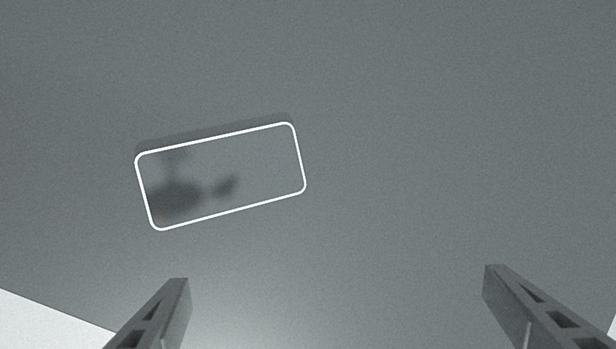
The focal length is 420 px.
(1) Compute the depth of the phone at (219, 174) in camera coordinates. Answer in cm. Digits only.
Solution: 40.2
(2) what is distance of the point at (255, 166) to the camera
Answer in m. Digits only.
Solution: 0.412
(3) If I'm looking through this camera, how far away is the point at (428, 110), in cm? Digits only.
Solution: 47.6
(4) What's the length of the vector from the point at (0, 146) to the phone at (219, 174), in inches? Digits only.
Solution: 7.2
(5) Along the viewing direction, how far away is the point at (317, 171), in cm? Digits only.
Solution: 44.0
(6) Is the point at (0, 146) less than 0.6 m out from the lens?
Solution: yep
